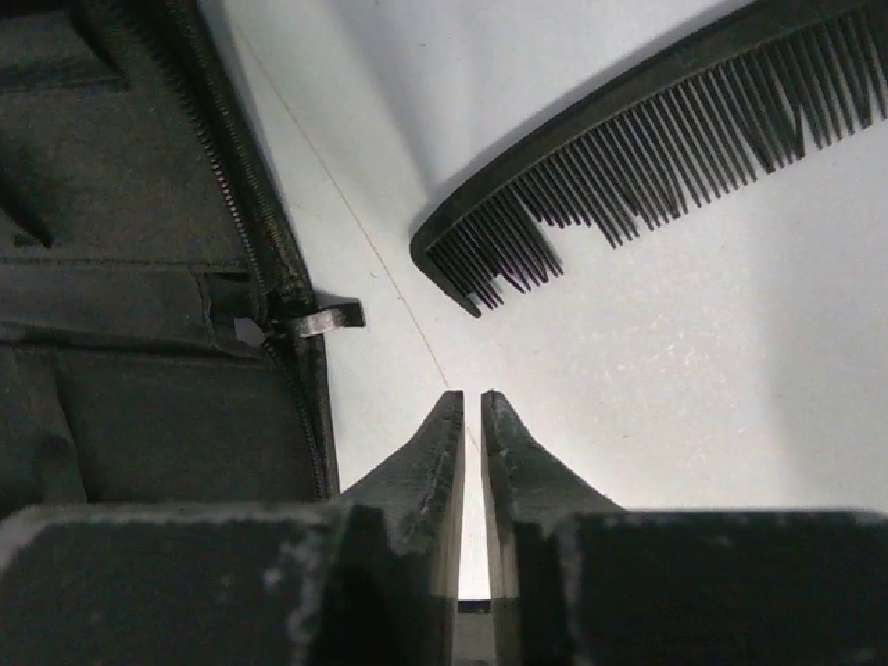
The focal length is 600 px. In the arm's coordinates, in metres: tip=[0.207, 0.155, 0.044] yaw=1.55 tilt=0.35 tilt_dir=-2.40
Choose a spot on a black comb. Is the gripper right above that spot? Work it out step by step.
Black comb: at (799, 70)
Spot straight below the gripper: (502, 326)
Gap right in the picture ≈ 0.060 m
Gap up in the picture ≈ 0.075 m
Picture right, in the arm's axes = (cos(yaw), sin(yaw)) = (cos(1.55), sin(1.55)) = (0.021, 1.000)
Picture up, in the arm's axes = (-sin(yaw), cos(yaw)) = (-1.000, 0.021)
Move = gap right × picture right + gap up × picture up = 0.060 × (0.021, 1.000) + 0.075 × (-1.000, 0.021) = (-0.074, 0.062) m
New position = tip + move = (0.207, 0.155) + (-0.074, 0.062) = (0.133, 0.217) m
Length of the move = √((-0.074)² + 0.062²) = 0.097 m
Lined up (within 0.02 m)? 0.097 ≥ 0.02, so no
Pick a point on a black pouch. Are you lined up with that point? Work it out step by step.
Black pouch: at (104, 322)
Spot straight below the gripper: (502, 326)
Gap right in the picture ≈ -0.131 m
Gap up in the picture ≈ -0.011 m
Picture right, in the arm's axes = (cos(yaw), sin(yaw)) = (cos(1.55), sin(1.55)) = (0.021, 1.000)
Picture up, in the arm's axes = (-sin(yaw), cos(yaw)) = (-1.000, 0.021)
Move = gap right × picture right + gap up × picture up = -0.131 × (0.021, 1.000) + (-0.011) × (-1.000, 0.021) = (0.008, -0.131) m
New position = tip + move = (0.207, 0.155) + (0.008, -0.131) = (0.215, 0.024) m
Length of the move = √(0.008² + (-0.131)²) = 0.131 m
Lined up (within 0.02 m)? 0.131 ≥ 0.02, so no
